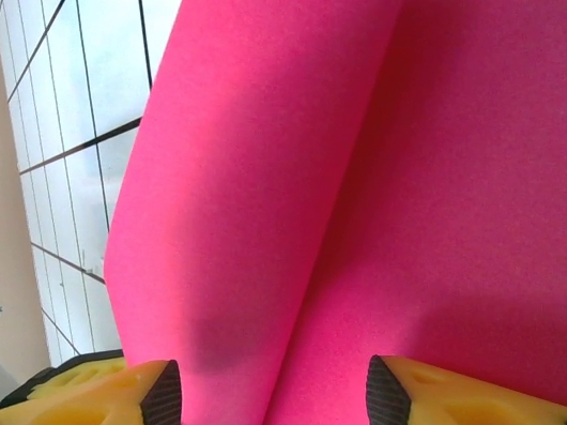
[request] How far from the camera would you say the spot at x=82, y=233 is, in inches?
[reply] about 13.3 in
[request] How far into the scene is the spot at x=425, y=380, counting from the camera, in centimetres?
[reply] about 7.8 cm
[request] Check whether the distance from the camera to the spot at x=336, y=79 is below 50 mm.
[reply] no
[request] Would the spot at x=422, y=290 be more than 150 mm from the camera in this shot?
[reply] no
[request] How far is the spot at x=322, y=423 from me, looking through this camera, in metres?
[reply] about 0.120 m
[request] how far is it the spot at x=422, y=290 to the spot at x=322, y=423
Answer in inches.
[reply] about 2.2 in
